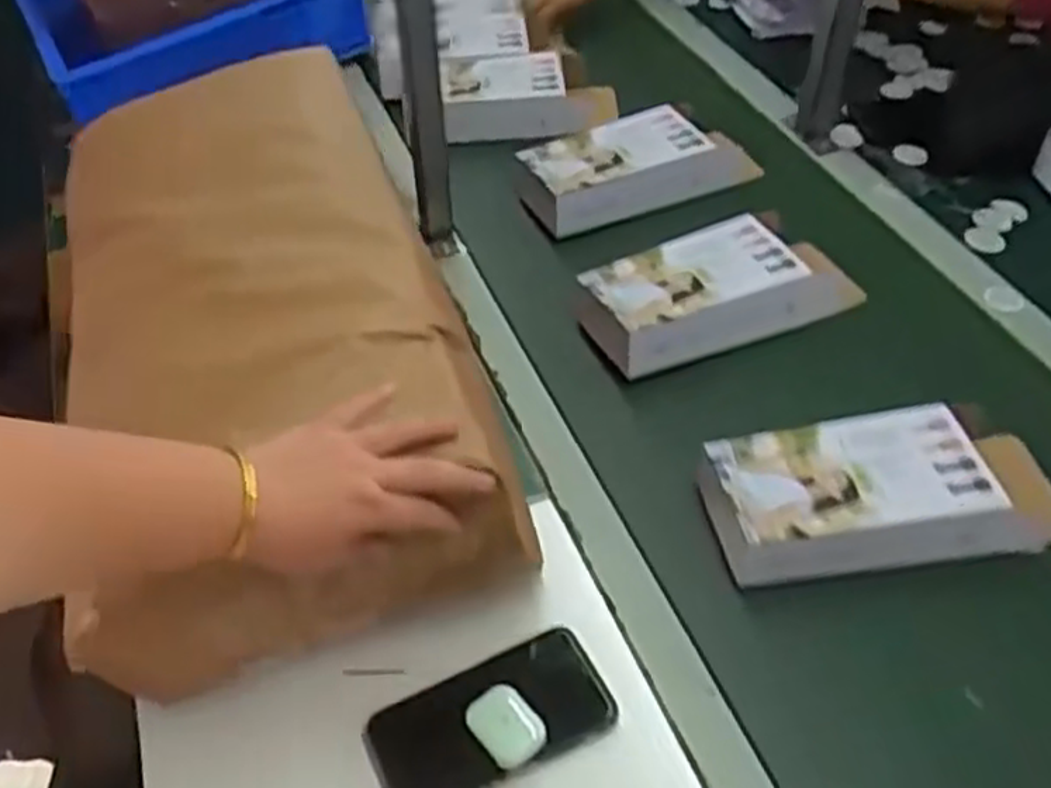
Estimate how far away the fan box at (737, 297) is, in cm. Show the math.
Opposite edges: (586, 333), (825, 255)
Real size ≈ 23.3 cm
Size in the image = √((825 − 586)² + (333 − 255)²) = 251 px
Focal length ≈ 940 px
Distance from the camera = focal length × real size / size in the image = 940 × 23.3 / 251 = 87.3 cm
